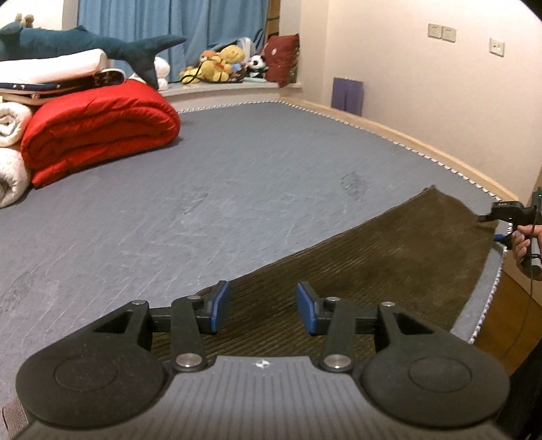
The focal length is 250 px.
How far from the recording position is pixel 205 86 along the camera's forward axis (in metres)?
1.313

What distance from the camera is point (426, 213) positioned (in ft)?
1.671

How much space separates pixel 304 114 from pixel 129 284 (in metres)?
1.273

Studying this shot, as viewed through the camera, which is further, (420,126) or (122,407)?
(420,126)

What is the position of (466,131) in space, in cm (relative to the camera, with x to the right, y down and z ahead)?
(109.4, -51.1, 96.0)

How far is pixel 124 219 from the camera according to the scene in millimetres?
476

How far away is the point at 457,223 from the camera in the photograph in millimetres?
491

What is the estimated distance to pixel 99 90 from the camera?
61.9 cm

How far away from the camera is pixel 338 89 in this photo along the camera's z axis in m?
1.419

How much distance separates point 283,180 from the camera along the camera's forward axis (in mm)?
631

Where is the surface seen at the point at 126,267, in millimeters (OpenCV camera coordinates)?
(-226, 68, 371)

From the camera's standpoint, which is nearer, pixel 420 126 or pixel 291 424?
pixel 291 424

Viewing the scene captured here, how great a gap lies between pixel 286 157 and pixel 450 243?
0.528 metres

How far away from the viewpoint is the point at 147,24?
130.8cm

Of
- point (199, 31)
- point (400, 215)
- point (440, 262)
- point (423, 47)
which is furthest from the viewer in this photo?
point (199, 31)

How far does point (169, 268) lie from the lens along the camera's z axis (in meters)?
0.377

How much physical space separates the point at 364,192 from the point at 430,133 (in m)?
1.010

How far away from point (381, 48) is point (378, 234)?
1.461 meters

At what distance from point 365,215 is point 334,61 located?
1.567 meters

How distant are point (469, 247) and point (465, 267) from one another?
0.265 feet

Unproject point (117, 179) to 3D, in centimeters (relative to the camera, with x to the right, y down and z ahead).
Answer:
(-41.5, -13.3, 62.8)

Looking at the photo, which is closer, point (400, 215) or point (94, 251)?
point (94, 251)

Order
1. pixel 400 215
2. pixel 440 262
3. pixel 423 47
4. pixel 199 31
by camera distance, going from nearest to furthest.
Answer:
pixel 440 262
pixel 400 215
pixel 423 47
pixel 199 31
